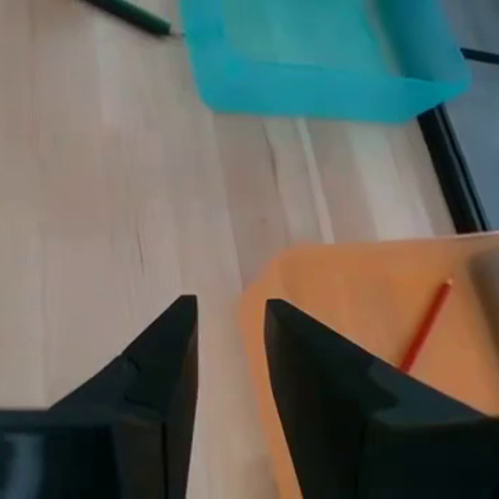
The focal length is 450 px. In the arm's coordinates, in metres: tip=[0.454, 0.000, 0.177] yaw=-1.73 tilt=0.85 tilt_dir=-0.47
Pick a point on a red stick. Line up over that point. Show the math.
Red stick: at (445, 289)
Spot straight below the gripper: (98, 402)
Gap right in the picture: about 0.296 m
Gap up in the picture: about 0.106 m
Picture right, in the arm's axes = (cos(yaw), sin(yaw)) = (cos(-1.73), sin(-1.73)) = (-0.159, -0.987)
Picture up, in the arm's axes = (-sin(yaw), cos(yaw)) = (0.987, -0.159)
Move = gap right * picture right + gap up * picture up = 0.296 * (-0.159, -0.987) + 0.106 * (0.987, -0.159) = (0.058, -0.309) m
Goal = tip + move = (0.454, 0.000) + (0.058, -0.309) = (0.512, -0.309) m
Distance to move = sqrt(0.058^2 + (-0.309)^2) = 0.314 m
Lined up to begin with (within 0.02 m)? 0.314 >= 0.02, so no
